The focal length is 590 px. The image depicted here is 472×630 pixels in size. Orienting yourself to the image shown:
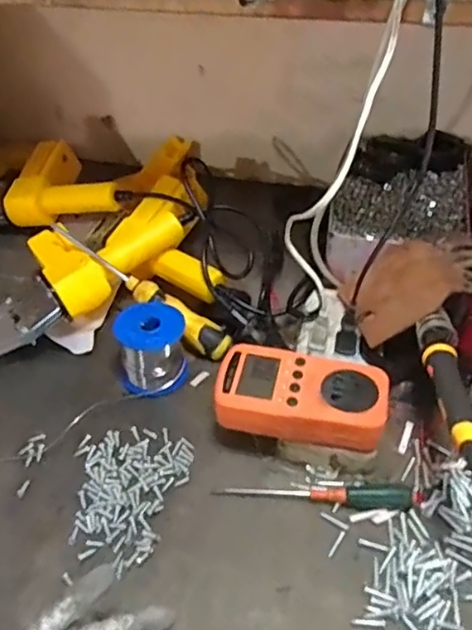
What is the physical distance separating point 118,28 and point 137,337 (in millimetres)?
454

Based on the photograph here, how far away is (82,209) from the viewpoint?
0.664 meters

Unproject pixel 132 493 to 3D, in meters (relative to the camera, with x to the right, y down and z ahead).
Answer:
(-0.083, 0.139, 0.456)

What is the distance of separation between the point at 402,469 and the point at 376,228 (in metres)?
0.250

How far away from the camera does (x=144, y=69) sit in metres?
0.763

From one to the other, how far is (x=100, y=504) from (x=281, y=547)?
14.0 cm

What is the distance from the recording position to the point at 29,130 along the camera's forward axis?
2.585 feet

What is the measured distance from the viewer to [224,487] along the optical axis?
18.34 inches

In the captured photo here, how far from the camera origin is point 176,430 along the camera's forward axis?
502 mm

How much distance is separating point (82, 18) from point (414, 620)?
2.377 ft

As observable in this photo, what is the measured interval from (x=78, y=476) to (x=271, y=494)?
0.504ft

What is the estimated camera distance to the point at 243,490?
0.465 m

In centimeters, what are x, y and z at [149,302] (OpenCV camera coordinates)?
(-8.4, -1.2, 54.9)

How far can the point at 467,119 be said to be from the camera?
2.176 ft

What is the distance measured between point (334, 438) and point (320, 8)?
12.03 inches

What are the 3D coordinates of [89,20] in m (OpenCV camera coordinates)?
(-0.189, -0.372, 0.726)

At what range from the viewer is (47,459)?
47.8 cm

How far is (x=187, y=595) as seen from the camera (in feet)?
1.331
